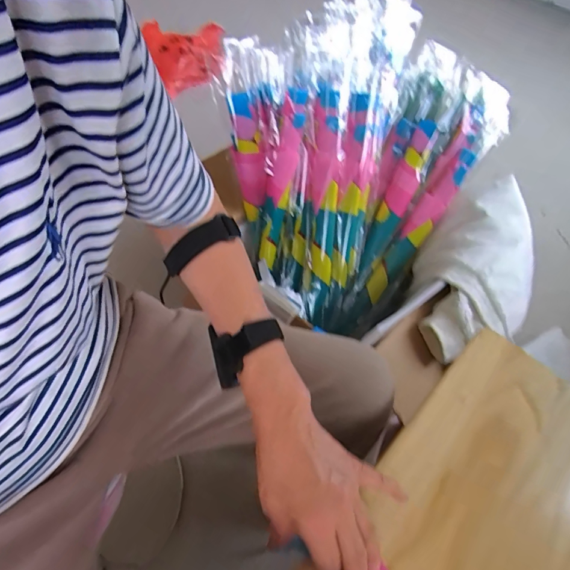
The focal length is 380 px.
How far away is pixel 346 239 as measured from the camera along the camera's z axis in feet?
2.821

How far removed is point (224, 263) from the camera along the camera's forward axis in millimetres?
354

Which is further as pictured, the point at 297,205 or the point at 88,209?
the point at 297,205

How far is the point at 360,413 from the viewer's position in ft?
1.526

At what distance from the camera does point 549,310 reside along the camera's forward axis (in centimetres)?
117.3

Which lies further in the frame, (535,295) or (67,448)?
(535,295)

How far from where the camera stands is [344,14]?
82.0 cm

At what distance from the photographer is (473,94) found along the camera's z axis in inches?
34.09

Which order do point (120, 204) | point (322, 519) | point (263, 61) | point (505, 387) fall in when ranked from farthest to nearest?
1. point (263, 61)
2. point (505, 387)
3. point (322, 519)
4. point (120, 204)

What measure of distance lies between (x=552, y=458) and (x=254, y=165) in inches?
26.27

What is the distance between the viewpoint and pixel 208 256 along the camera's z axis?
0.354 meters

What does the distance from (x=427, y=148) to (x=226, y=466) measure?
0.829 meters

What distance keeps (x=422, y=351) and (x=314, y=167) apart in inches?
16.99

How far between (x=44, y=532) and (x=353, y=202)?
746 mm

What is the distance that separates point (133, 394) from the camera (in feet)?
1.349

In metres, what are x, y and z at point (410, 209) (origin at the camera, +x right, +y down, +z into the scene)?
(0.277, -0.166, 0.862)

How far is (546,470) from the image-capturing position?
0.422 meters

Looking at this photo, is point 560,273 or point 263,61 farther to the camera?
point 560,273

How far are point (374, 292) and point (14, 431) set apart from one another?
2.408 ft

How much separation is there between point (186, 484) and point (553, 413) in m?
0.751

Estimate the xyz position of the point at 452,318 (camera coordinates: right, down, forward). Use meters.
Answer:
(0.298, 0.061, 0.686)

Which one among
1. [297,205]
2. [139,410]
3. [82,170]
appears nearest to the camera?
[82,170]

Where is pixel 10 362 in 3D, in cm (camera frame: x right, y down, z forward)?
(-15.8, 4.5, 21.1)
